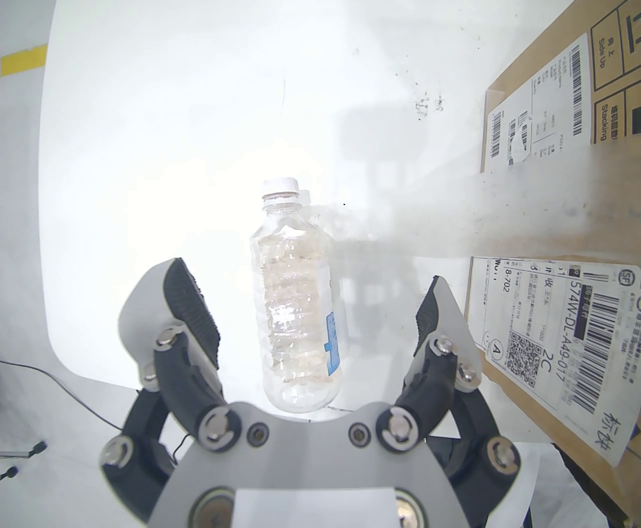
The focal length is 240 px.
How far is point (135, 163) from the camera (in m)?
0.233
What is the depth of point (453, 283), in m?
0.217
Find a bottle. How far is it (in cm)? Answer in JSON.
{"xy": [290, 252], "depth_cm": 17.2}
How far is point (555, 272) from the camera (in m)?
0.122
